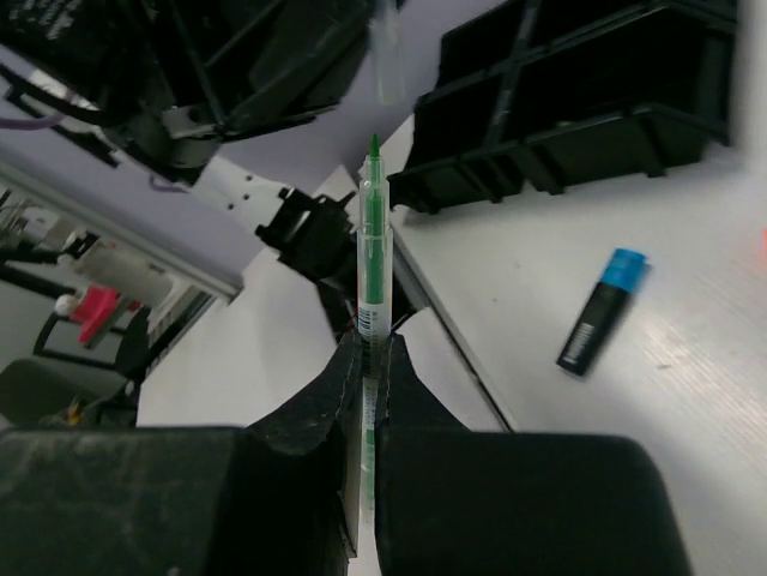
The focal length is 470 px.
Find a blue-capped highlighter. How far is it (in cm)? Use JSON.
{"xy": [624, 273], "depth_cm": 35.6}
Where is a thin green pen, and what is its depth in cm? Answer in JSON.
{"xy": [374, 234], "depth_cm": 13.0}
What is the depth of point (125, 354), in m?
1.65
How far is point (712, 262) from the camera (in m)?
0.33
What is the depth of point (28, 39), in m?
0.22
